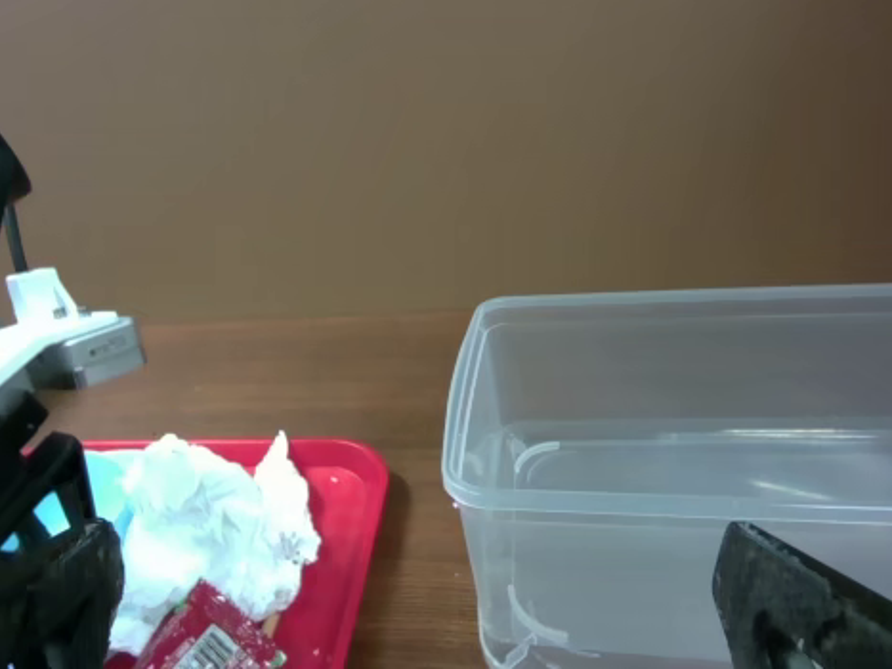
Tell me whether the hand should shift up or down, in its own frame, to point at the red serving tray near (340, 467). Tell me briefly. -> You'd move down.
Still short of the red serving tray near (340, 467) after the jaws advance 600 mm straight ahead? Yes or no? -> No
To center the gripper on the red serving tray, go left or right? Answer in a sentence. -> Relative to the gripper, the red serving tray is on the left.
